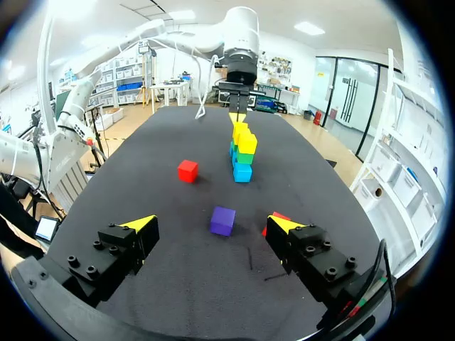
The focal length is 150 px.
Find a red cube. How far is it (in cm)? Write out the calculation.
Pixel: (187, 168)
Edges: (186, 181), (188, 160)
Span in the image = sqrt((188 - 186)^2 + (181 - 160)^2) = 21 px
Actual span ≈ 4.0 cm
Distance = focal length * actual span / span in the image = 150 * 4.0 / 21 = 28.6 cm
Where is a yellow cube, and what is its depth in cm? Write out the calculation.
Pixel: (247, 138)
Edges: (239, 141), (257, 141)
Span in the image = 257 - 239 = 18 px
Actual span ≈ 3.4 cm
Distance = focal length * actual span / span in the image = 150 * 3.4 / 18 = 28.3 cm
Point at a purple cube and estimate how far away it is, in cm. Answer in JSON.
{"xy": [222, 223], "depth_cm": 18.9}
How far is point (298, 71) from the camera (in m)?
3.552
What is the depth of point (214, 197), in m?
0.262
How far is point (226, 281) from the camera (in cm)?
14.4
